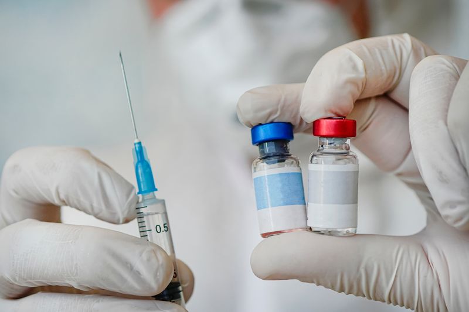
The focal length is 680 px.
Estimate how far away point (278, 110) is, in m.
0.227
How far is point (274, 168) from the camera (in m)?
0.206
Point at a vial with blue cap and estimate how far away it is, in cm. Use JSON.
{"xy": [278, 181], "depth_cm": 20.5}
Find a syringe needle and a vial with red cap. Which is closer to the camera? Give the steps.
Syringe needle: pixel (128, 96), depth ≈ 22.1 cm
Vial with red cap: pixel (333, 179), depth ≈ 19.9 cm
Compare the depths: 19.9 < 22.1
Answer: vial with red cap
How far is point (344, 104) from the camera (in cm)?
21.3
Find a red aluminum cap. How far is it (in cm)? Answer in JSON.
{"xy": [335, 127], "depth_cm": 20.1}
